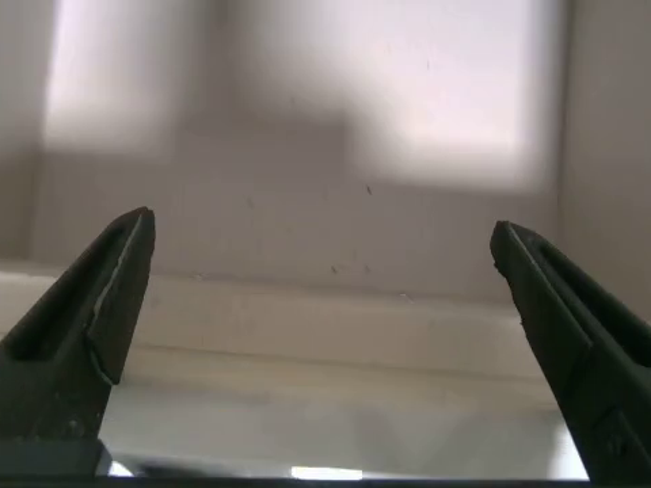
lens-to-spot at pixel x=120, y=96 distance	0.274 m
d(the spot at pixel x=319, y=107, the spot at pixel x=562, y=197)	0.163 m
the spot at pixel x=533, y=174 observed depth	0.296 m
Distance (the spot at pixel x=418, y=141, the spot at pixel x=351, y=37)	0.082 m
the spot at pixel x=418, y=141 depth value	0.296 m
sensor-to-spot at pixel x=478, y=45 distance	0.299 m
depth of the spot at pixel x=562, y=197	0.289 m
